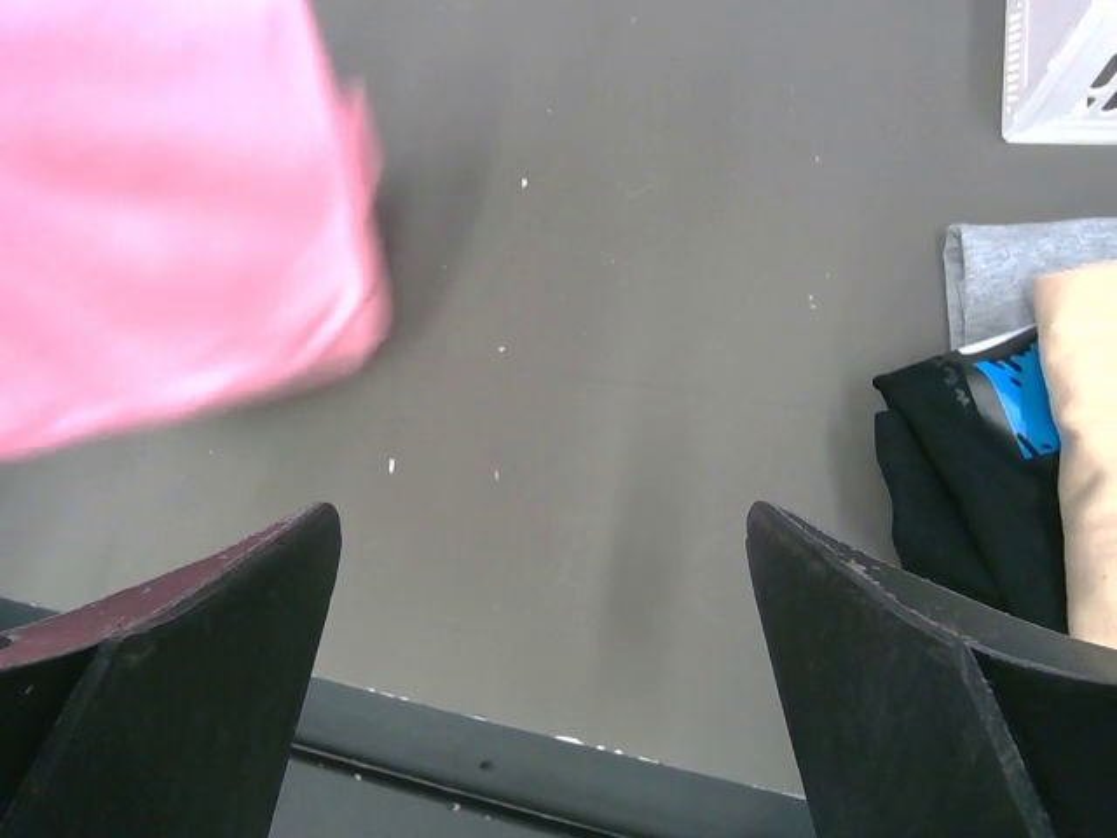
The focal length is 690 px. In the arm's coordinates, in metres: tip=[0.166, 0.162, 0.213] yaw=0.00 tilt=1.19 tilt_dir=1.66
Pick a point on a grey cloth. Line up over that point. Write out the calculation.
Grey cloth: pixel (995, 262)
Going straight down, the gripper lands at: (634, 588)
Gap right in the picture ≈ 0.179 m
Gap up in the picture ≈ 0.143 m
Picture right, in the arm's axes = (cos(yaw), sin(yaw)) = (cos(0.00), sin(0.00)) = (1.000, 0.000)
Picture up, in the arm's axes = (-sin(yaw), cos(yaw)) = (0.000, 1.000)
Move = gap right × picture right + gap up × picture up = 0.179 × (1.000, 0.000) + 0.143 × (0.000, 1.000) = (0.179, 0.143) m
New position = tip + move = (0.166, 0.162) + (0.179, 0.143) = (0.345, 0.305) m
Distance to move = √(0.179² + 0.143²) = 0.229 m
Lined up already (within 0.02 m)? 0.229 ≥ 0.02, so no
